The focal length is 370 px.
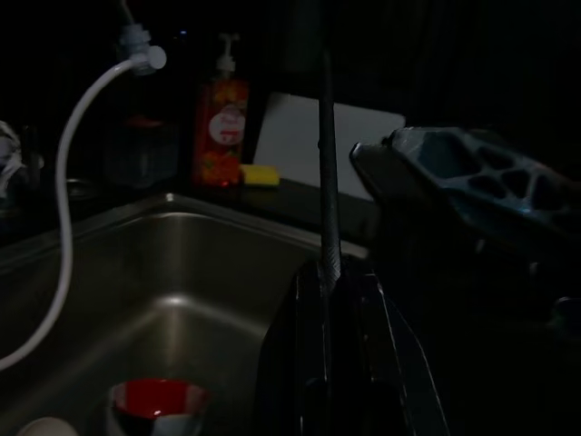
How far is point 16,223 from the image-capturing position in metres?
0.433

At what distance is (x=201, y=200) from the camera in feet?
2.157

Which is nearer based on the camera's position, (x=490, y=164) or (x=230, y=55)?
(x=490, y=164)

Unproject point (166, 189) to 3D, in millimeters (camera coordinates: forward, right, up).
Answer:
(664, -226, 43)

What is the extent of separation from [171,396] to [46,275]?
0.225 metres

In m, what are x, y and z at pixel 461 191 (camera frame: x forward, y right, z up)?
(0.108, 0.050, 0.006)

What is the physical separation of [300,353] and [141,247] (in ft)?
1.905

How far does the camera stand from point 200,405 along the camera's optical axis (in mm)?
463

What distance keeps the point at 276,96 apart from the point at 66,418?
0.685 meters

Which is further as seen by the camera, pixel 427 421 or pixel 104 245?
pixel 104 245

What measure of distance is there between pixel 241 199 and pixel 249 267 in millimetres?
123

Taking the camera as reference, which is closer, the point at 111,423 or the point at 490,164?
the point at 490,164

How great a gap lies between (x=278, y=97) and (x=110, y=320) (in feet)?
1.839

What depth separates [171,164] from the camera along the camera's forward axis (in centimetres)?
68.4

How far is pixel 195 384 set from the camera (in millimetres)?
537

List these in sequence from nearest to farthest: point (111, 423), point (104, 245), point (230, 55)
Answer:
point (111, 423), point (104, 245), point (230, 55)

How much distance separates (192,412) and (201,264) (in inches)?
9.88

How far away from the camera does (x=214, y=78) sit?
62.9 centimetres

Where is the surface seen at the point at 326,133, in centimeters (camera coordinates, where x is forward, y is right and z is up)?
(12.2, 1.2, 2.6)

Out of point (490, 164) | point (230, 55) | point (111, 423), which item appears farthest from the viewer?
point (230, 55)

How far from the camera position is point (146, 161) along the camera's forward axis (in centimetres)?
61.6

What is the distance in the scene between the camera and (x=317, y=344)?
70mm

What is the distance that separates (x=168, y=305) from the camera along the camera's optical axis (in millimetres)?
647
